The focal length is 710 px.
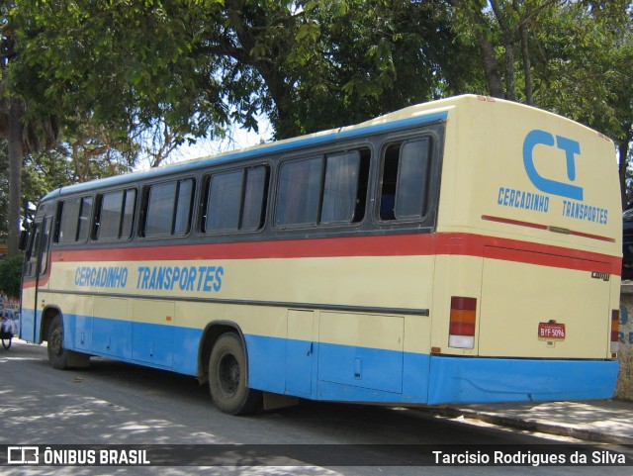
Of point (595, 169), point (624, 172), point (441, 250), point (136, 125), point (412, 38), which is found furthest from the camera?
point (624, 172)

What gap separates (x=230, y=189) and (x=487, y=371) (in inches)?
180

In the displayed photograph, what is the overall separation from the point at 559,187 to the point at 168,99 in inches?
287

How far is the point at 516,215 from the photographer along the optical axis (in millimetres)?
7164

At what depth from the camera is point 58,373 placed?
13273mm

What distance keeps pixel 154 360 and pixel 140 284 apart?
1262mm

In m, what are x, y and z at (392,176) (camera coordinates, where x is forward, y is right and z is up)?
(7.48, 0.79, 0.64)

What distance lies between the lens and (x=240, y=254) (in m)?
9.29

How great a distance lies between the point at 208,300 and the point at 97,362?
269 inches

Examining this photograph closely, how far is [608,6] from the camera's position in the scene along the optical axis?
12.8 meters

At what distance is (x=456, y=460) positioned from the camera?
727 cm

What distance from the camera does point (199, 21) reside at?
44.4 feet

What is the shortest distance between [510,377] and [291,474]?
2303 mm

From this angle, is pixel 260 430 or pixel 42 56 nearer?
pixel 260 430

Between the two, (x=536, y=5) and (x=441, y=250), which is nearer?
(x=441, y=250)

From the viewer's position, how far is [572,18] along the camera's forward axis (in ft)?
49.6

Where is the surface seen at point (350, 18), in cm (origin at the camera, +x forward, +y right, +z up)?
(1439, 69, 443)

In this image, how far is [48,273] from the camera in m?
14.2

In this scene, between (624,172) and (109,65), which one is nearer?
(109,65)

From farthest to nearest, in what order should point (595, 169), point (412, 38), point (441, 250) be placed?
point (412, 38) > point (595, 169) > point (441, 250)

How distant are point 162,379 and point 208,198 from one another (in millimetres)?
4413

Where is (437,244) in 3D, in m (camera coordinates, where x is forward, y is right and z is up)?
(6.79, 1.15, -0.07)

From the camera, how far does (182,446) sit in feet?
24.4
